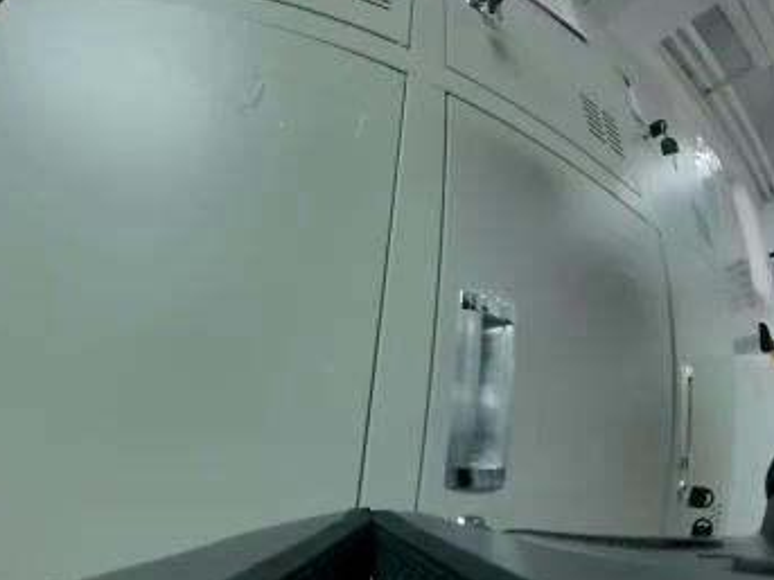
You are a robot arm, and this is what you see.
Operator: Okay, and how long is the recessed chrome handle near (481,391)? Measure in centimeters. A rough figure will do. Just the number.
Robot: 11
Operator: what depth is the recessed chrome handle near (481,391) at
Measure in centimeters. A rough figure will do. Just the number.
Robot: 18
